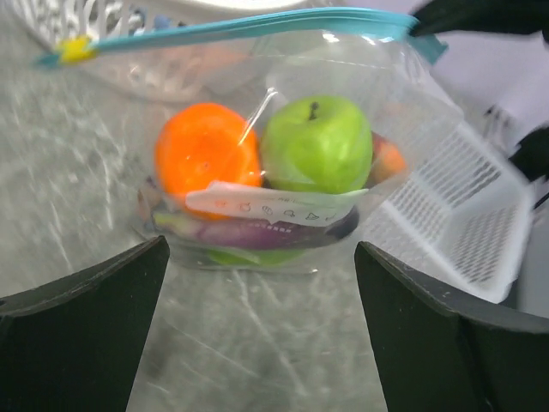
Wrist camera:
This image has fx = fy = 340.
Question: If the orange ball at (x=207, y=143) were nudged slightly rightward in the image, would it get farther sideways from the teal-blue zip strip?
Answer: No.

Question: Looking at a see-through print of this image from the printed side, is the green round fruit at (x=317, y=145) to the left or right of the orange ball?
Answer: Right.

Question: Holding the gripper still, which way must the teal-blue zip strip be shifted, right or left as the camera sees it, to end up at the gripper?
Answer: Left.

